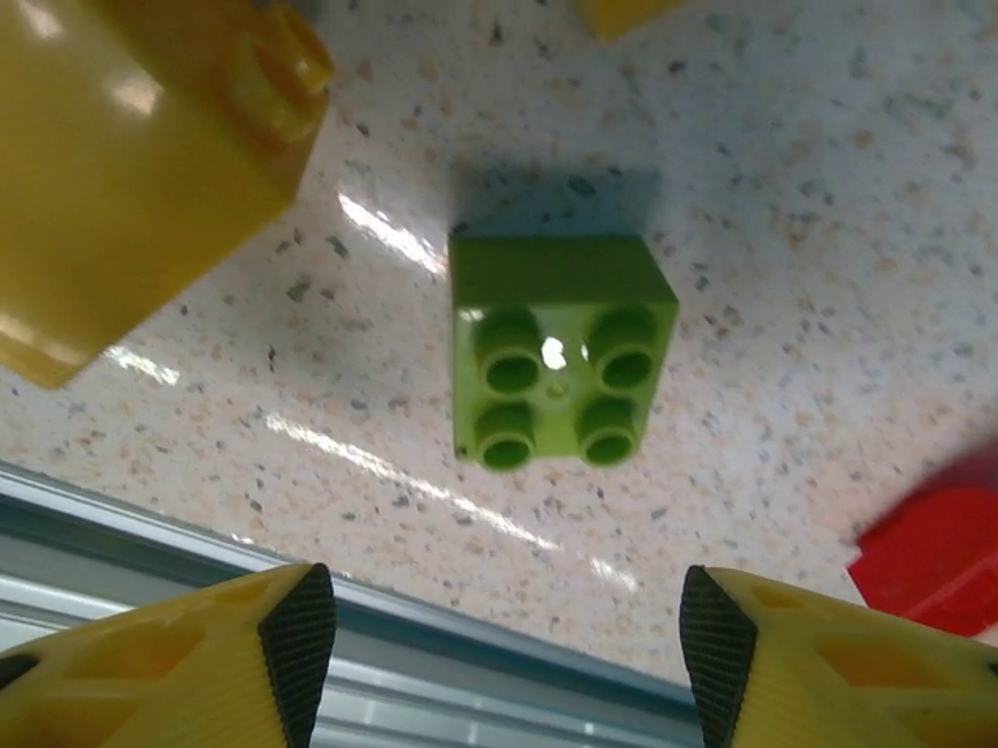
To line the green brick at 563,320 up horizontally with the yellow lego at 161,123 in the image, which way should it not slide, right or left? Right
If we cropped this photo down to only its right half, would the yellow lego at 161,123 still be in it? No
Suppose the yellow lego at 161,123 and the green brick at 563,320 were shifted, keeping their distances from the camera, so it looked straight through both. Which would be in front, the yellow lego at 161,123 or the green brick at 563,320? The yellow lego
